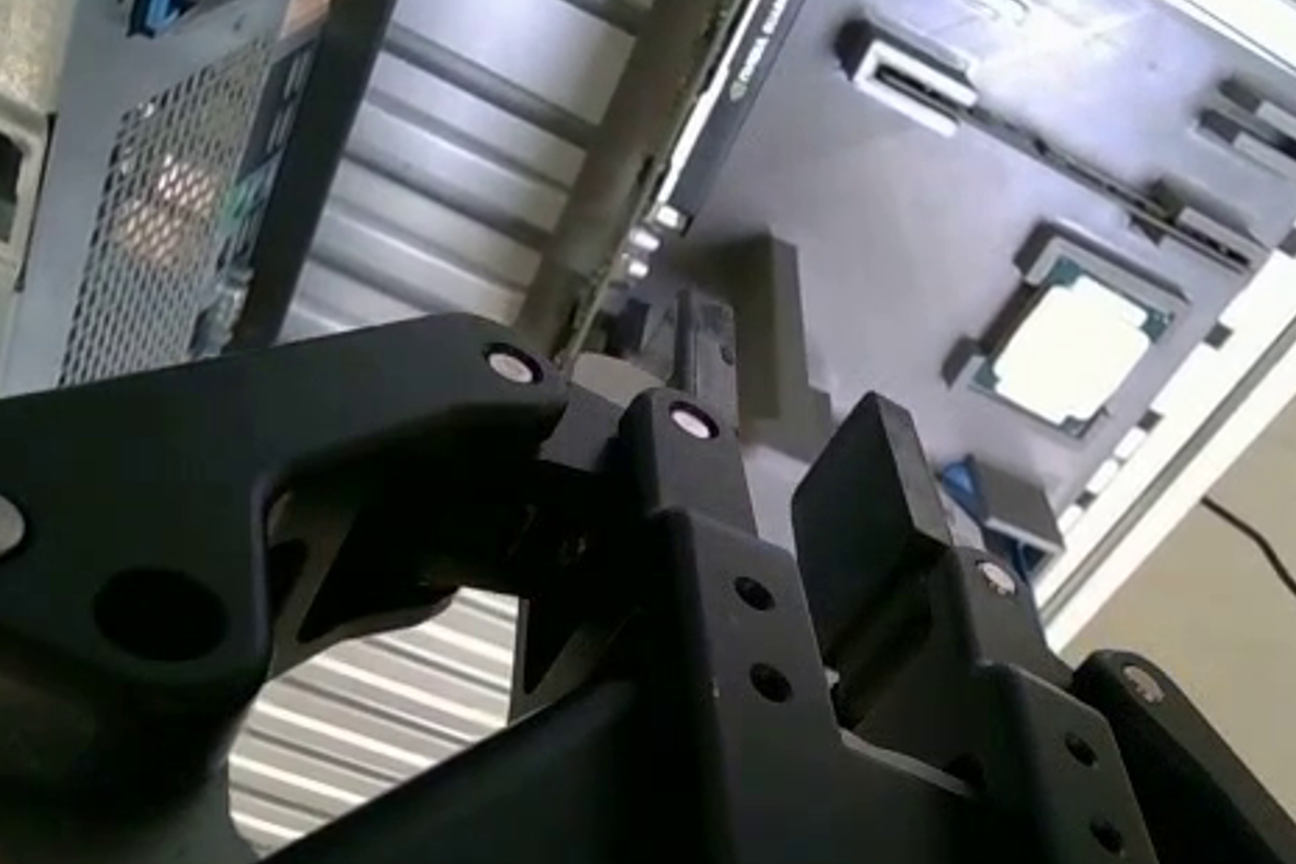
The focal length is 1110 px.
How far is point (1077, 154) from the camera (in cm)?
34.7
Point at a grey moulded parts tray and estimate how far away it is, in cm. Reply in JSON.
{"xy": [898, 118], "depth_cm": 34.1}
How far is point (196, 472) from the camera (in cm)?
7.5
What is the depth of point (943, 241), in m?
0.362
